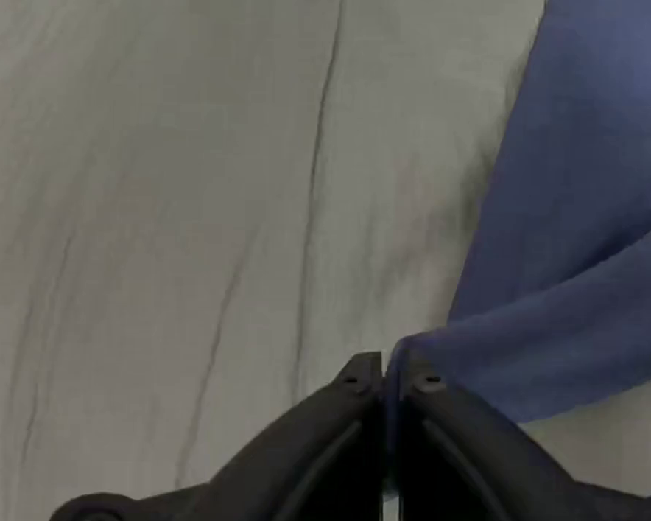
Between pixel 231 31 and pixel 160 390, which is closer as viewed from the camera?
pixel 160 390

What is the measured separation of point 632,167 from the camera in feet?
0.523

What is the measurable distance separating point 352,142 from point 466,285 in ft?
0.252

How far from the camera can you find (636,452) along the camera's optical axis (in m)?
0.138

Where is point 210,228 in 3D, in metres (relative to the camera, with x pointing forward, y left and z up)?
(0.170, 0.048, 0.012)

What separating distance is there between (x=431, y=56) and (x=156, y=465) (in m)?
0.221

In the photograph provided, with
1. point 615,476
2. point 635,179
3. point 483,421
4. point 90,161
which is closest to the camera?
point 483,421

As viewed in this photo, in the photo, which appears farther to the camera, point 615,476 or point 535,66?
point 535,66

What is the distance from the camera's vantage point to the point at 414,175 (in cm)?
16.9

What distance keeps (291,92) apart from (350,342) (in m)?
0.113

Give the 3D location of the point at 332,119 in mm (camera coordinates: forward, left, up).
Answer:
(178, -2, 62)

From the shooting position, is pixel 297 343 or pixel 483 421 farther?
pixel 297 343

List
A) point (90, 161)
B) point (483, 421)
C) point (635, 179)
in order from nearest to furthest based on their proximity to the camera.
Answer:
point (483, 421), point (635, 179), point (90, 161)

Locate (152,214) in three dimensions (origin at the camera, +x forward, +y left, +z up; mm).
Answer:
(173, 76, 17)

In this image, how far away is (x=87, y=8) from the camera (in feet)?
0.686

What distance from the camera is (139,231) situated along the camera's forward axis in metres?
0.172

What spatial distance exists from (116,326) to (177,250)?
0.138 ft

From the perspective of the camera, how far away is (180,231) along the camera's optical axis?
0.171 m

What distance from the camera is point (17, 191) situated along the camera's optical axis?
0.182 m

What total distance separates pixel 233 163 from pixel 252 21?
8.5 centimetres

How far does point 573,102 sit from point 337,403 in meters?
0.178

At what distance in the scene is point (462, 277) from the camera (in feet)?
0.520

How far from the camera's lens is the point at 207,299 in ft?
0.537
